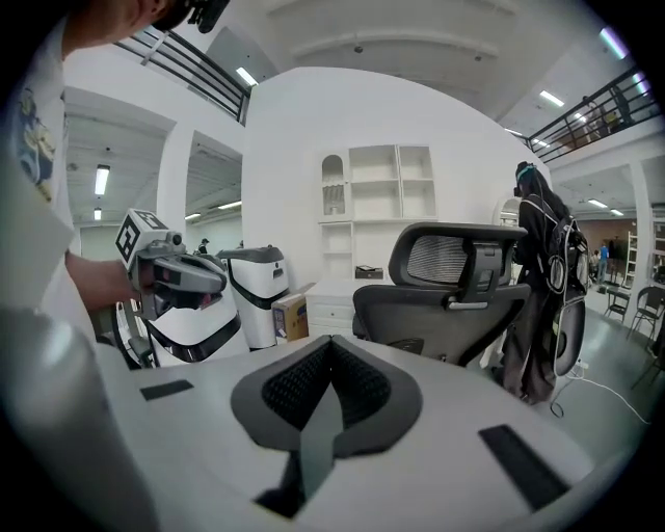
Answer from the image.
In this image, the depth of the chair at pixel (457, 289) is roughly 28 centimetres.
Of the point at (292, 220) and the point at (425, 342), the one in front from the camera's view is the point at (425, 342).
Of the point at (328, 330) and the point at (304, 126), the more distant from the viewpoint is the point at (304, 126).
The depth of the point at (430, 336) is 42 centimetres.
